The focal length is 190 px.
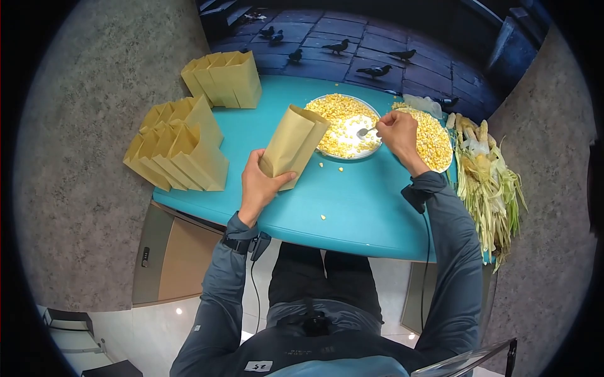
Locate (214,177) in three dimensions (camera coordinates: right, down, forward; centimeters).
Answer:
(-22.9, -2.9, 43.7)

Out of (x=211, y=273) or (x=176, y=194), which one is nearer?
(x=211, y=273)

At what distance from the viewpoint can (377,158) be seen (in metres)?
0.510

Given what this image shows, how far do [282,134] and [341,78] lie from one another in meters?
0.423

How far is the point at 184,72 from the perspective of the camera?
0.437 metres

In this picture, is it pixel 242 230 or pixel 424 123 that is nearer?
pixel 242 230

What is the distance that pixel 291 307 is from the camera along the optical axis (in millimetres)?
484

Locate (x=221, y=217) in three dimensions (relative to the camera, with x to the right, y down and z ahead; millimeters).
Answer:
(-255, 84, 526)

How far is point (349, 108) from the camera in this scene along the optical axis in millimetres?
563

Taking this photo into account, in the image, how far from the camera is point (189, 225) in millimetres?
709

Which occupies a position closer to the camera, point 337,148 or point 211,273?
point 211,273

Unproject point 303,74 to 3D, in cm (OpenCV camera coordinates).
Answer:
(-1.7, -43.0, 63.3)

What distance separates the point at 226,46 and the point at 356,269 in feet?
3.168

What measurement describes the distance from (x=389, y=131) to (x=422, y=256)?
30.6 centimetres

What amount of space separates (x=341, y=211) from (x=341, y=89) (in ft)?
1.469

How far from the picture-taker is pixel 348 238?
432 millimetres

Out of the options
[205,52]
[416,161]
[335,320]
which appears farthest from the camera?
[205,52]

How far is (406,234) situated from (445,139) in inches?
13.30

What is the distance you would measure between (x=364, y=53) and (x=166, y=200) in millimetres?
794

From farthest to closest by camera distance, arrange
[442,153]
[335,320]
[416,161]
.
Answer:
1. [442,153]
2. [335,320]
3. [416,161]

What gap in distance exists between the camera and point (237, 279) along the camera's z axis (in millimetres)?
377

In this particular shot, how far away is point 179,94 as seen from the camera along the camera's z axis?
48.7 cm

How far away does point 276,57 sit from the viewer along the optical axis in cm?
57.6
